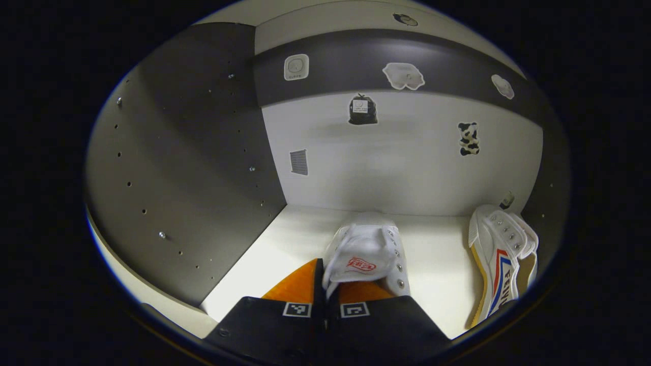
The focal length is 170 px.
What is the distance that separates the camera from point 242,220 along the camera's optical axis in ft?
0.664

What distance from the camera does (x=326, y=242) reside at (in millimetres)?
214

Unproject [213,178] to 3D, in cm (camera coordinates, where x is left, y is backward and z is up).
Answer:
(12.8, -15.5, 0.8)

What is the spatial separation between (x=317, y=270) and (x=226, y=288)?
0.139 m

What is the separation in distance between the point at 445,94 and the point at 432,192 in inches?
5.89

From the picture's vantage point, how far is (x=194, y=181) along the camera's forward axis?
0.130m

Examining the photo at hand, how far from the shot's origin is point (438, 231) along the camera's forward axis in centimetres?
19.0

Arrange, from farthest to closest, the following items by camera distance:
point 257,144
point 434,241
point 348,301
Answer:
point 257,144
point 434,241
point 348,301

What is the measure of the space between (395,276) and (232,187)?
207 mm

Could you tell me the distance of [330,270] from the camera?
4.31 inches

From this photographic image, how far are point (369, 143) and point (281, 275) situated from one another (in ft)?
0.703

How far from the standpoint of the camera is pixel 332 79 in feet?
0.505

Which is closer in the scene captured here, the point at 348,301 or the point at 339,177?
the point at 348,301

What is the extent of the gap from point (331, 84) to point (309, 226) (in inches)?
9.02

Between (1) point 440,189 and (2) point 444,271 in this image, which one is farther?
(1) point 440,189

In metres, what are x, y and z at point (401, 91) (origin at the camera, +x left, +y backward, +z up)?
(-0.085, -0.139, 0.119)

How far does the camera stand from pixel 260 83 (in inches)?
7.03

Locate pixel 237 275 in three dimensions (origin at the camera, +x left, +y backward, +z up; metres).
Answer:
(0.117, -0.161, -0.136)

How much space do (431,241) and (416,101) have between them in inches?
8.05

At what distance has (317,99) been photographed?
17.5cm

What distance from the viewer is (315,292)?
0.084m

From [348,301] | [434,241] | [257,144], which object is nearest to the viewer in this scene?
[348,301]

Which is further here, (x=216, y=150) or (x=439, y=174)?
(x=439, y=174)
